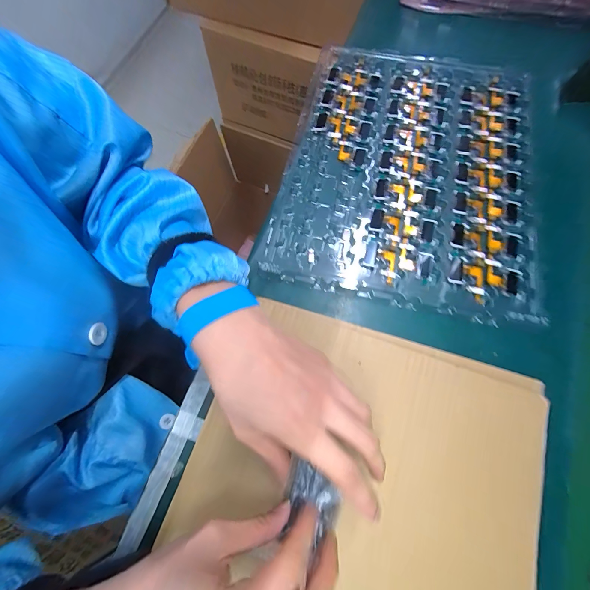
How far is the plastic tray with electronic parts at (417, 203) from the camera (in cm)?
36.0
